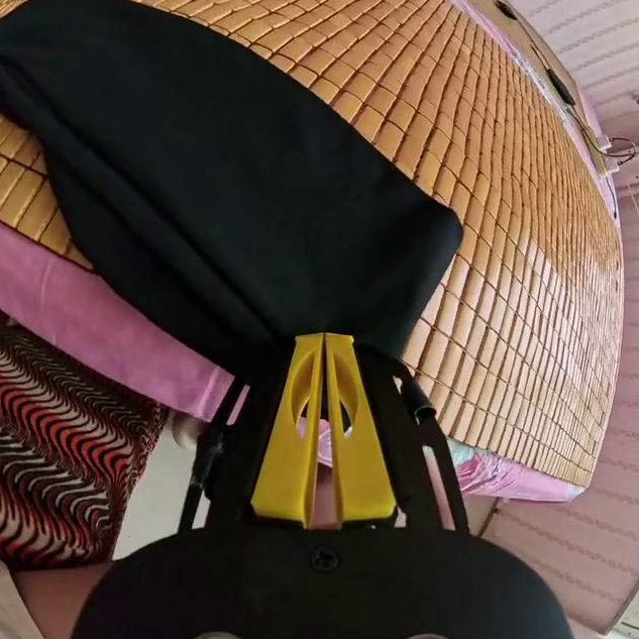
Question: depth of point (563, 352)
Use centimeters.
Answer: 36.3 cm

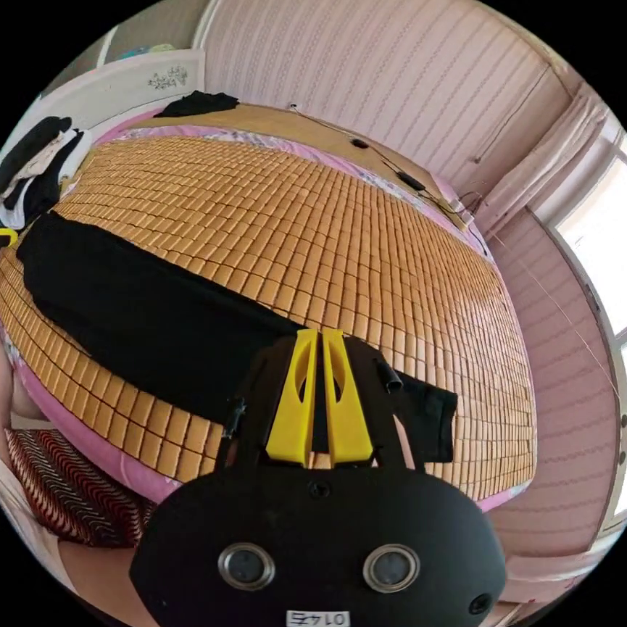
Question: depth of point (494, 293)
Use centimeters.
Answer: 59.8 cm

